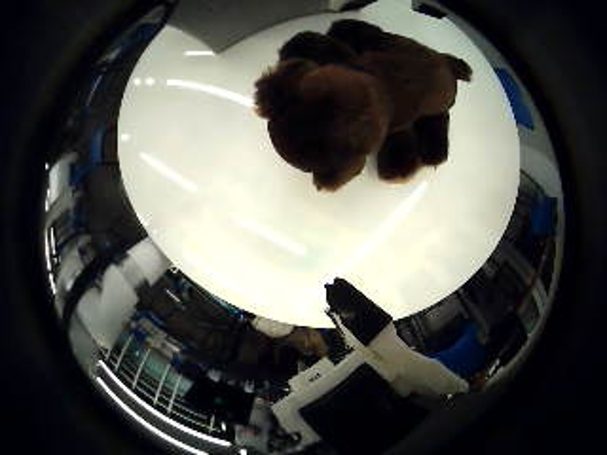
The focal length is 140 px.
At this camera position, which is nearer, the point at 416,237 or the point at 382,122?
the point at 382,122

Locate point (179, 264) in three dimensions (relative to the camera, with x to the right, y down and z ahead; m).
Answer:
(-0.256, 0.084, 0.239)

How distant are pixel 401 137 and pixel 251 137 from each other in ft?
0.529

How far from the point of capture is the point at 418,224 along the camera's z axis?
0.555 ft

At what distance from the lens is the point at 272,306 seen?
25.9cm

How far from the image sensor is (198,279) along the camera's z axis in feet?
0.824

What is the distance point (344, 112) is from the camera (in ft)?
0.198

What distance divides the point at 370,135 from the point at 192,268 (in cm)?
33.7

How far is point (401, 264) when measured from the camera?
198mm

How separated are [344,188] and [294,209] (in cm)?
6.4

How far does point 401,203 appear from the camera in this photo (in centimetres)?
16.0

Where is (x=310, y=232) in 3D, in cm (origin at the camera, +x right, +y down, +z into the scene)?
(1.2, 1.0, 18.6)

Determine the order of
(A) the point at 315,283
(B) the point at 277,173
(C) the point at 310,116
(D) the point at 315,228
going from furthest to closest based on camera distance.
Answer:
1. (A) the point at 315,283
2. (D) the point at 315,228
3. (B) the point at 277,173
4. (C) the point at 310,116

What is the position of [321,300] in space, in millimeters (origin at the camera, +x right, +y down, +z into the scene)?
(38, 138, 241)

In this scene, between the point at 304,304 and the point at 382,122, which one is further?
the point at 304,304

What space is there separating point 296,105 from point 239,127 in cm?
11.2

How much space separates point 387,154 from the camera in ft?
0.416

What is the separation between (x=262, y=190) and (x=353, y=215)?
0.379ft

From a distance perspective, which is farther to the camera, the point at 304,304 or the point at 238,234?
the point at 304,304

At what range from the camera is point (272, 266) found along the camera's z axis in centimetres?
21.4

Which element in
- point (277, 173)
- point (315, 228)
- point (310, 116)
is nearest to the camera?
point (310, 116)

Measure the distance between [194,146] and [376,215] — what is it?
25.5cm

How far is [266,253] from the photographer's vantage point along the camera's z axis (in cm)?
20.5
